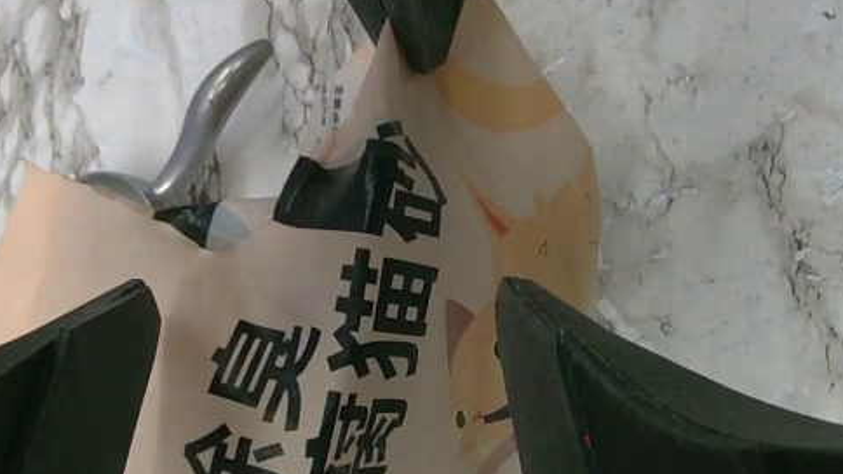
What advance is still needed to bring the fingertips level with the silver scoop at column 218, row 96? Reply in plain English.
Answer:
Still 6.4 in.
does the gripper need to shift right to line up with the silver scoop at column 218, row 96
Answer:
No.
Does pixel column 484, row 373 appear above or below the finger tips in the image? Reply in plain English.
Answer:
In the image, pixel column 484, row 373 is below the finger tips.
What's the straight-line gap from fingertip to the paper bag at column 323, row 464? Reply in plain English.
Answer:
Approximately 1.4 in.
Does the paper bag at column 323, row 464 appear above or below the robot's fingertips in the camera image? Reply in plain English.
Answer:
In the camera image, the paper bag at column 323, row 464 is below the robot's fingertips.
